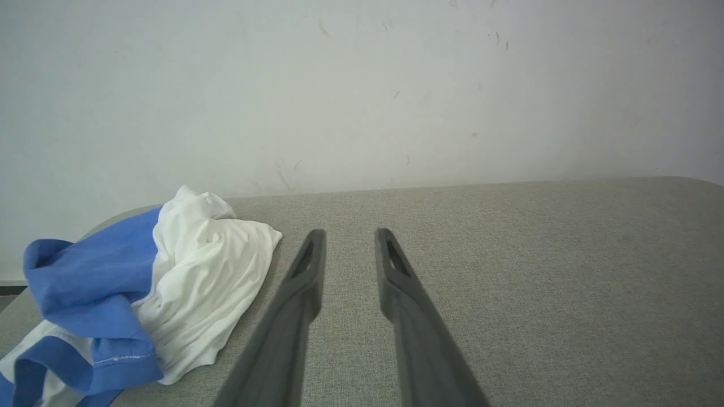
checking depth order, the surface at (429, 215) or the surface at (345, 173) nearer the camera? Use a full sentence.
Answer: Between the surface at (429, 215) and the surface at (345, 173), the lens is nearest to the surface at (429, 215).
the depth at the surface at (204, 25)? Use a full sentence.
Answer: Along the camera's viewing axis, the surface at (204, 25) is 43.4cm out.
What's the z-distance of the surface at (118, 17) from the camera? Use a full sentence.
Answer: The camera sees the surface at (118, 17) at a depth of 42.2cm.
